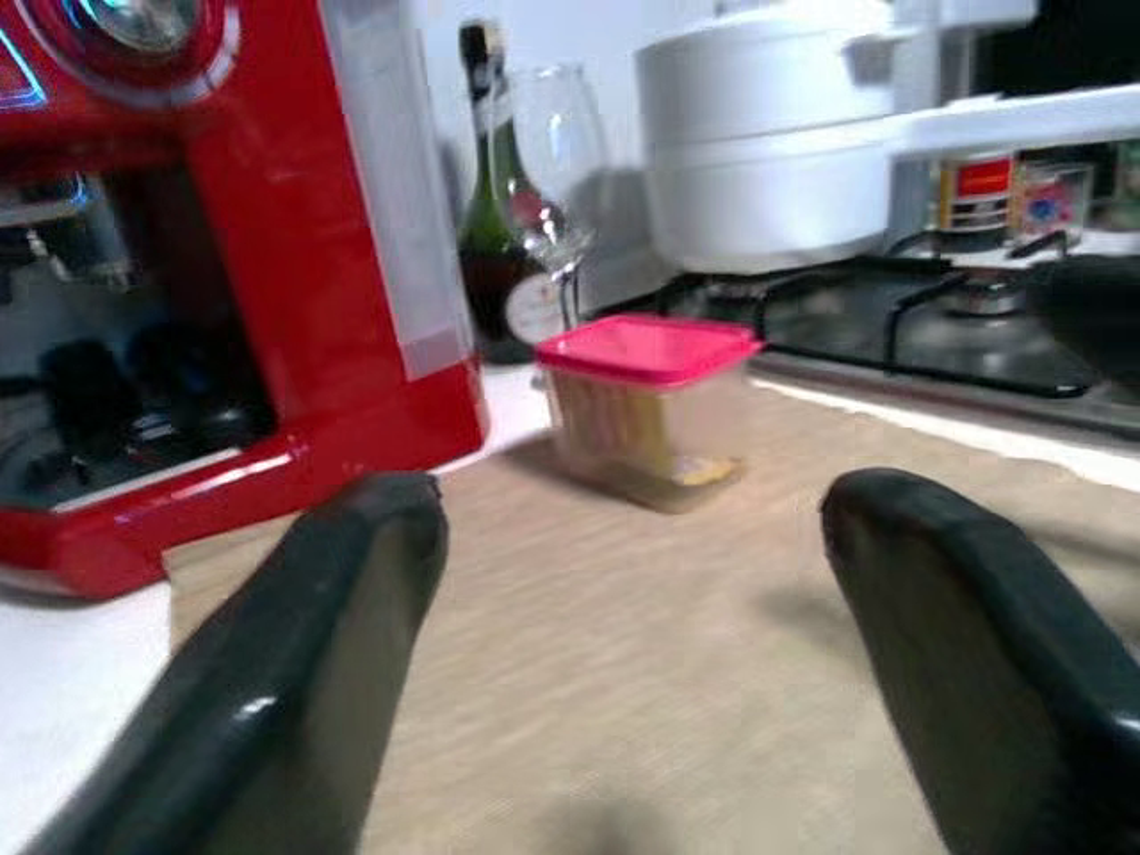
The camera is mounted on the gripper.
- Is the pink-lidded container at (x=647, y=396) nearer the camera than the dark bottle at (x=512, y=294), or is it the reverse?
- The pink-lidded container
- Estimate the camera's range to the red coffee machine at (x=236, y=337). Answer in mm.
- ~365mm
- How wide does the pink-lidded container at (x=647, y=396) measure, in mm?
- ~89mm
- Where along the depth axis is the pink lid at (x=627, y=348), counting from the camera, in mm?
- ~323mm
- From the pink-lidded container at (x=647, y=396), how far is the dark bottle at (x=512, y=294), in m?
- ~0.269m
